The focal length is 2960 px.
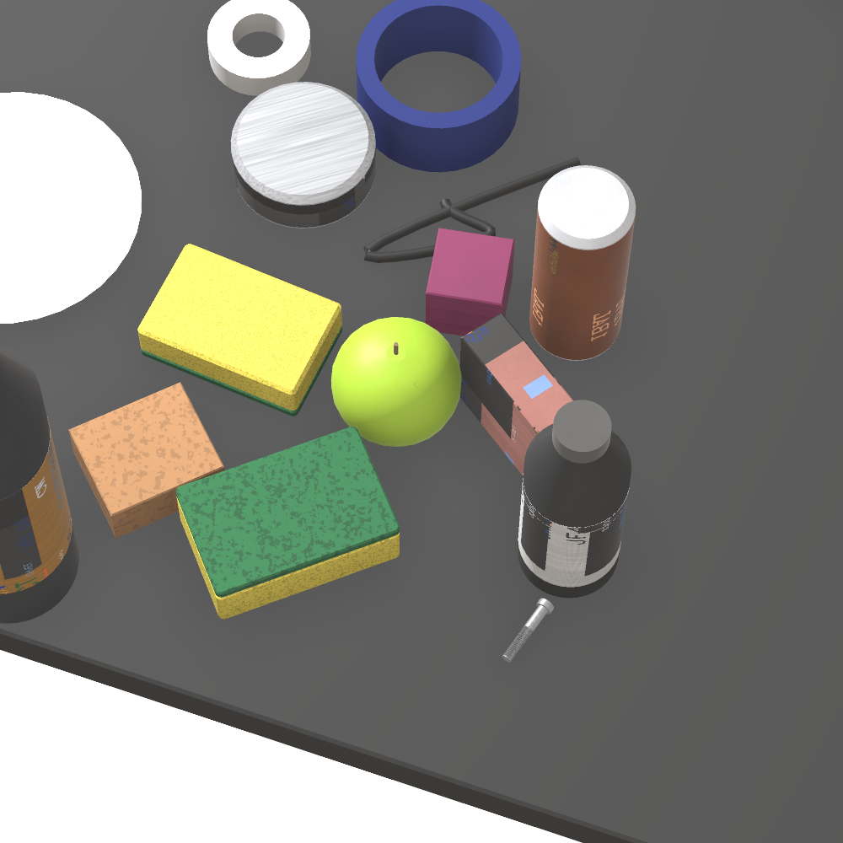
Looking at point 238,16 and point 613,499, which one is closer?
point 613,499

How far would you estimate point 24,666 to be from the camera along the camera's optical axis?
2.586m

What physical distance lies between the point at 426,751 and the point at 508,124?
39.4 centimetres

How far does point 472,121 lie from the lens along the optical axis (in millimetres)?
1722

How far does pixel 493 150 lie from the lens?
69.48 inches

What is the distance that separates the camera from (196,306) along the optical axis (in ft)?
5.532

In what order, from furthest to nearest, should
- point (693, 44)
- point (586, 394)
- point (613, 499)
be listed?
point (693, 44) > point (586, 394) > point (613, 499)

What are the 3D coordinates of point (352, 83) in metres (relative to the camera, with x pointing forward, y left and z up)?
(1.791, 0.042, 0.204)

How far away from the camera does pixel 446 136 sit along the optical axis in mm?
1728

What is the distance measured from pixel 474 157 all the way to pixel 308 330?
0.161m

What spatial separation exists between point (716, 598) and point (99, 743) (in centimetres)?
103.4

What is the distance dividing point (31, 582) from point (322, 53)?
404 millimetres

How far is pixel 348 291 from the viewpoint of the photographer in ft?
5.659

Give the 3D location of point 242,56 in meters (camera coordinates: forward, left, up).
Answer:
(1.777, 0.108, 0.220)

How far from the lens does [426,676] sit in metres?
1.615

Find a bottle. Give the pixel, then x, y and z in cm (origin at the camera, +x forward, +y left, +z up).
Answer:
[573,502], at (153.6, -7.9, -4.2)

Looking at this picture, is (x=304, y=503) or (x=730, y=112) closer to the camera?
(x=304, y=503)

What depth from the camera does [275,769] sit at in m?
2.544
